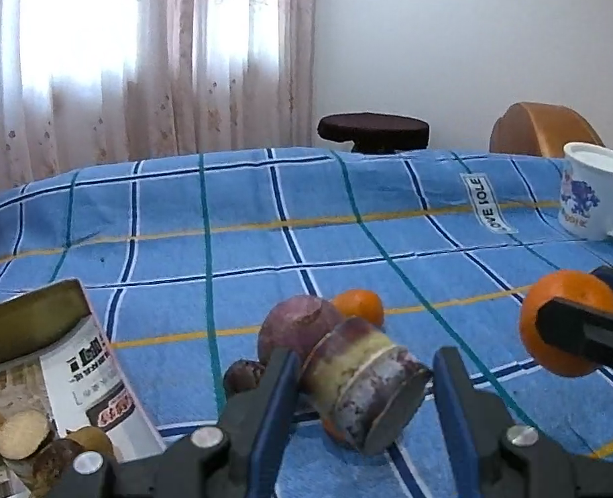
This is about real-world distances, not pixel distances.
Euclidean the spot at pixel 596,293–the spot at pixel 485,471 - 11 cm
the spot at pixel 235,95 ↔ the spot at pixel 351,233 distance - 163 cm
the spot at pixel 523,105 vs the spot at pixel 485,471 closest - the spot at pixel 485,471
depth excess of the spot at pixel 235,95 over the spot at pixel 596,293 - 169 cm
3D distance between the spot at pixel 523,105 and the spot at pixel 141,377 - 163 cm
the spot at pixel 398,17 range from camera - 221 cm
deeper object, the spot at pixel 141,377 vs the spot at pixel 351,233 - the spot at pixel 351,233
